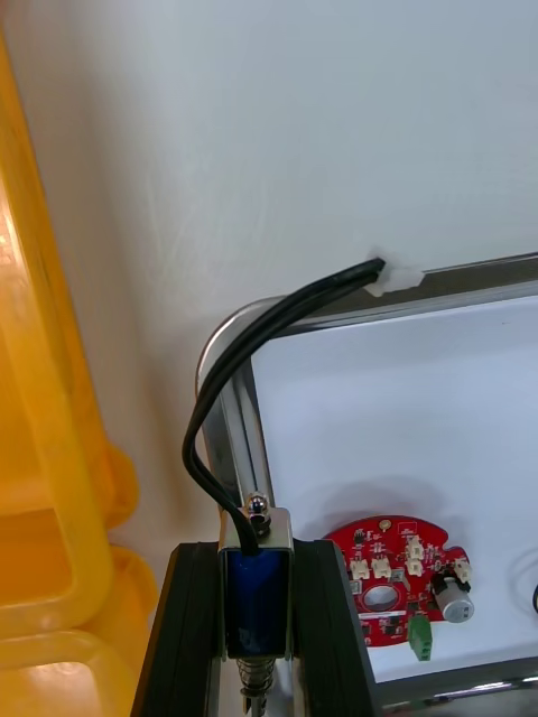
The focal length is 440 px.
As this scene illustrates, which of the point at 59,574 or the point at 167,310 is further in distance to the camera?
the point at 167,310

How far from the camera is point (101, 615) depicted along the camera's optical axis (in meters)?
0.18

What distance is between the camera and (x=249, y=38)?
0.20m

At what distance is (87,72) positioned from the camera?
0.642 feet

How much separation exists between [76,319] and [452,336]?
184mm

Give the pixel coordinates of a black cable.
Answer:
(200, 416)

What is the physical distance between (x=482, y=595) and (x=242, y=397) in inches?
6.98

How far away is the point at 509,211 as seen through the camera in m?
0.21

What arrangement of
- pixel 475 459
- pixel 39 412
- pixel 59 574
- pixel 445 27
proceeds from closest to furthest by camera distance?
pixel 39 412
pixel 59 574
pixel 445 27
pixel 475 459

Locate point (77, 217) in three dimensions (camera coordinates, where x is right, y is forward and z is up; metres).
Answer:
(-0.085, 0.206, 0.061)

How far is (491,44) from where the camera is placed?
7.80 inches

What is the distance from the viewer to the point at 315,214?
208mm

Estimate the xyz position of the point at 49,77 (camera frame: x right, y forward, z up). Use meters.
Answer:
(-0.094, 0.196, 0.121)

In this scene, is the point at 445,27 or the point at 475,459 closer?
the point at 445,27

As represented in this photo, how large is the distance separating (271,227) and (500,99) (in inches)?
4.77

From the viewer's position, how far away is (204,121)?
201 millimetres

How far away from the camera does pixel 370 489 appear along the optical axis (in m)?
0.23

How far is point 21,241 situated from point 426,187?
0.17 meters
